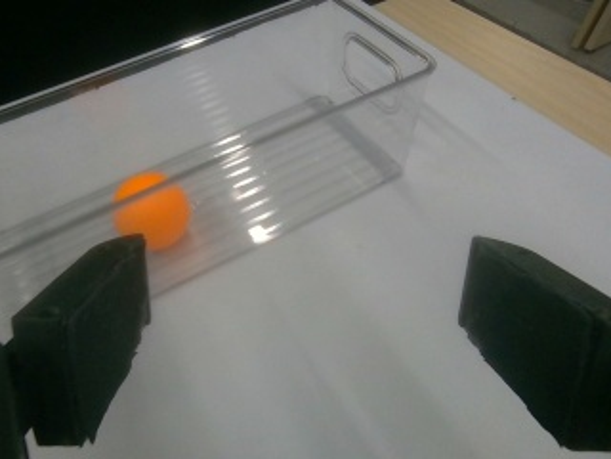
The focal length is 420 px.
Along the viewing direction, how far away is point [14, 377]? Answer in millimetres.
60 millimetres
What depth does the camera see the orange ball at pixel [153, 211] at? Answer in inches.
6.7 inches
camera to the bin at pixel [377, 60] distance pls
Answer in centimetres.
24.3 centimetres
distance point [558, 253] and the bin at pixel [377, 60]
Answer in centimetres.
14.3 centimetres
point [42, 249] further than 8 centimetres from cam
yep
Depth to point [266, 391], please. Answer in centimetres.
18.6 centimetres
